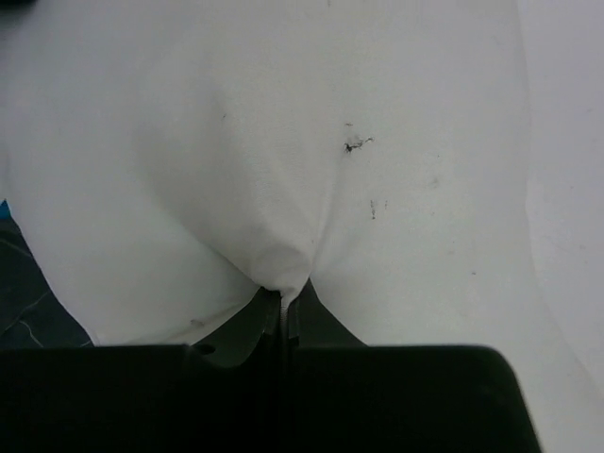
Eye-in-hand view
Length of the straight line joining the spot at x=306, y=308 and the spot at x=157, y=259? (in cm) Round it.
=> roughly 7cm
Length of the straight line joining the spot at x=366, y=438 and the spot at x=245, y=320? (in cm) Round it.
=> roughly 7cm
Length of the straight line joining the spot at x=98, y=435 and the spot at x=158, y=309? (in cm) Round it.
=> roughly 13cm
Is it the spot at x=158, y=309 or the spot at x=158, y=374 that's closer to the camera?
=> the spot at x=158, y=374
Determine whether the spot at x=366, y=438 is positioned at a distance of less than 7cm from the camera. (yes/no)
=> yes
